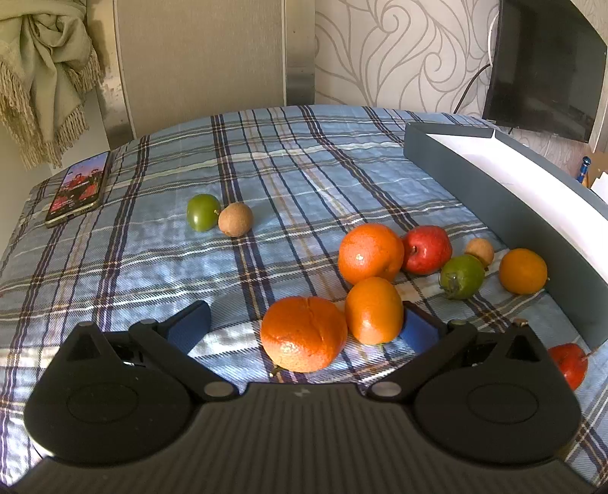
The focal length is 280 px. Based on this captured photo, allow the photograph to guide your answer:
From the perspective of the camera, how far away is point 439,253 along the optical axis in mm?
157

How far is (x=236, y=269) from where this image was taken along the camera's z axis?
177 mm

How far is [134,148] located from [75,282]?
234mm

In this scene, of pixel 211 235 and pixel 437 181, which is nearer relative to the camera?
pixel 211 235

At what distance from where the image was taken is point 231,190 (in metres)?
0.252

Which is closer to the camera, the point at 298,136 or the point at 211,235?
the point at 211,235

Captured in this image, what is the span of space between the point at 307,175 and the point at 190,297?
167 mm

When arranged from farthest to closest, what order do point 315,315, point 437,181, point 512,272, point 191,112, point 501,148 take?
point 191,112 → point 501,148 → point 437,181 → point 512,272 → point 315,315

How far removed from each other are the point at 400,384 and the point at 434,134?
1.102 feet

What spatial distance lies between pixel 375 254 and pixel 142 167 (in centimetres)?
29.4

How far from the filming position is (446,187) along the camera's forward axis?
256mm

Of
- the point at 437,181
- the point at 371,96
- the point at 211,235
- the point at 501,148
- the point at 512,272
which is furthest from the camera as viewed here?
the point at 371,96

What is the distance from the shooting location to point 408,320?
0.128 m

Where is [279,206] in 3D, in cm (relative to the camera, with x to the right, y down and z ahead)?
(-2.0, -2.6, 23.2)

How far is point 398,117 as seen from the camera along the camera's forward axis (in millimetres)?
415

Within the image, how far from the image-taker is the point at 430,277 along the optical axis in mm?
171

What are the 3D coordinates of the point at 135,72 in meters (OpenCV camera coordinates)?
(-0.283, -0.280, 0.356)

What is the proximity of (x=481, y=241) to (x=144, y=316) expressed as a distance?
0.734 ft

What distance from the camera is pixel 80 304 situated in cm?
14.8

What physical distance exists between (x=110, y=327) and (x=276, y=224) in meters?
0.139

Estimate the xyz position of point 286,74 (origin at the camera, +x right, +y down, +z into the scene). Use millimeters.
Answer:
(-29, -284, 432)

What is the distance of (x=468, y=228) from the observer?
0.210 meters

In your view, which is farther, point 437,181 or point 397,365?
point 437,181
